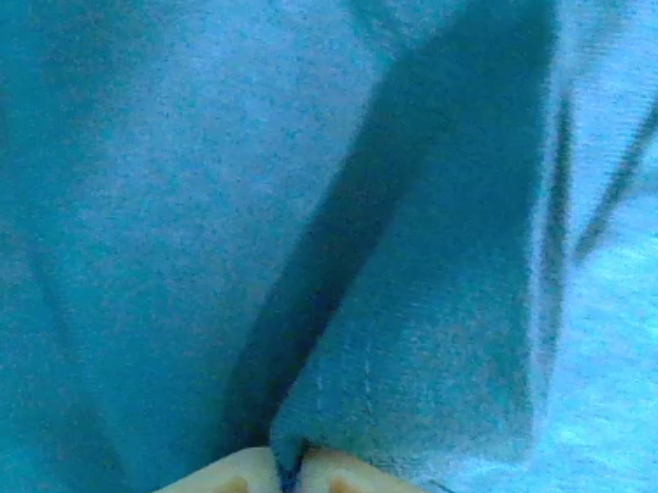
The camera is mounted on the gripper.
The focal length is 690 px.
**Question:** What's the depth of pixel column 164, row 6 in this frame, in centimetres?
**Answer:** Along the camera's viewing axis, pixel column 164, row 6 is 9 cm out.

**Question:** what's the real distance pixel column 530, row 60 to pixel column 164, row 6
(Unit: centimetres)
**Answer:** Pixel column 530, row 60 and pixel column 164, row 6 sit about 5 cm from each other.

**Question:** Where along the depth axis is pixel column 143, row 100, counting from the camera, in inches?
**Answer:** Measured from the camera, pixel column 143, row 100 is 4 in away.

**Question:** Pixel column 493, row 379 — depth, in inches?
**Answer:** From where the picture was taken, pixel column 493, row 379 is about 4 in away.

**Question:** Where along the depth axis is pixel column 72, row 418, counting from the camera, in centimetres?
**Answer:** From the lens, pixel column 72, row 418 is about 10 cm away.

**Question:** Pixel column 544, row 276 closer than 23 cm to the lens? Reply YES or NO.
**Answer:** YES

